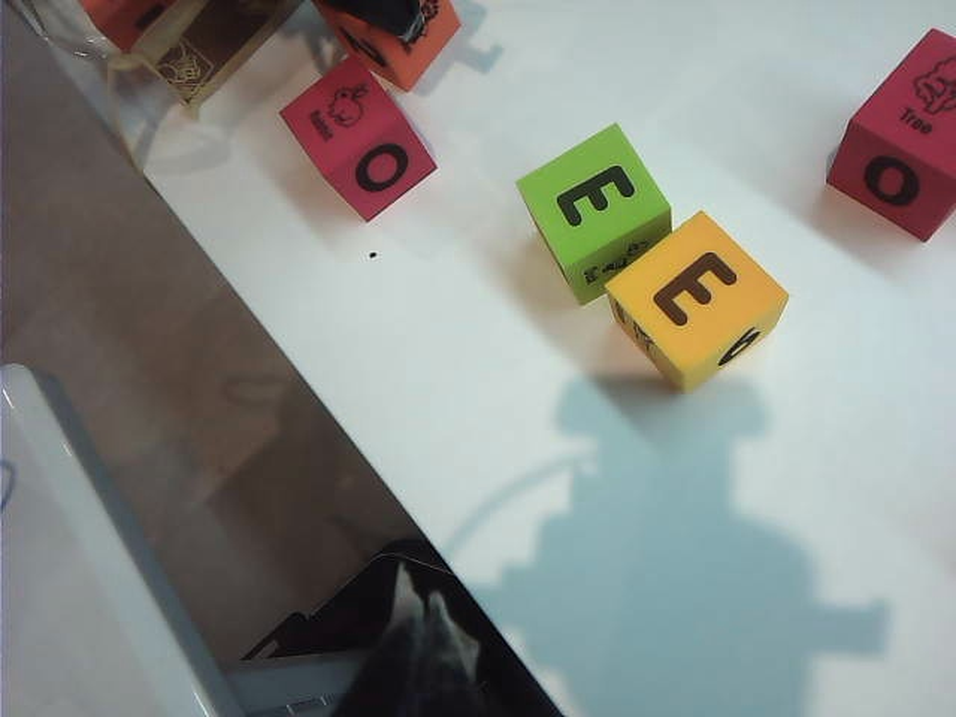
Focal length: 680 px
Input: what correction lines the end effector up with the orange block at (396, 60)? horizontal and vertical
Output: For the TCP to aim directly at the orange block at (396, 60), the required in-plane correction is 0.05 m to the left and 0.02 m up.
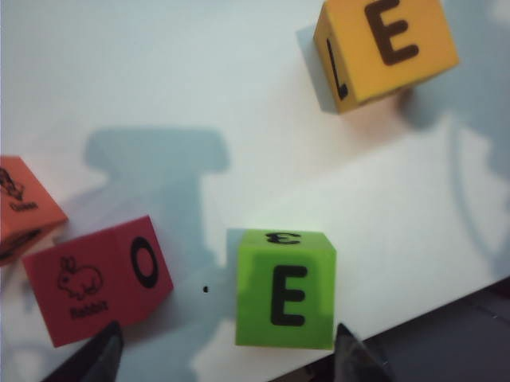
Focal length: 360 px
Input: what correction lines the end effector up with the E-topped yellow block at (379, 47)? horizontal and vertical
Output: For the TCP to aim directly at the E-topped yellow block at (379, 47), the required in-plane correction is 0.06 m to the right and 0.06 m up.
